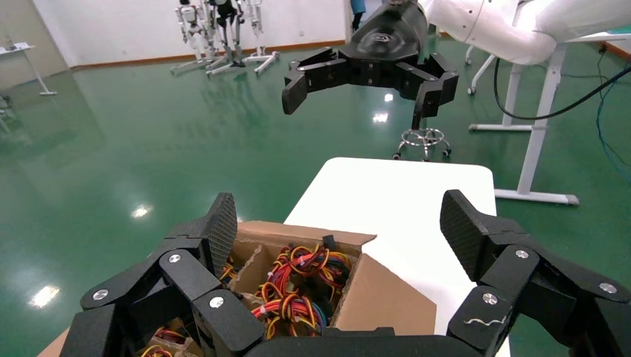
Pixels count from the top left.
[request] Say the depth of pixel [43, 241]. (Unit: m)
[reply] The camera is 2.126 m from pixel [43, 241].
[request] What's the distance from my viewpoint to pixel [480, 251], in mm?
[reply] Approximately 121 mm.
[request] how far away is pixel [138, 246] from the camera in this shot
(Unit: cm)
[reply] About 202.7 cm from the camera.
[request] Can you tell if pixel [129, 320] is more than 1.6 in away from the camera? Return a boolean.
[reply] True
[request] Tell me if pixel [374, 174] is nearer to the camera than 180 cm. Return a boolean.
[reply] True
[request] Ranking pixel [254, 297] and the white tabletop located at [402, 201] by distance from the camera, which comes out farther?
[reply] I think the white tabletop located at [402, 201].
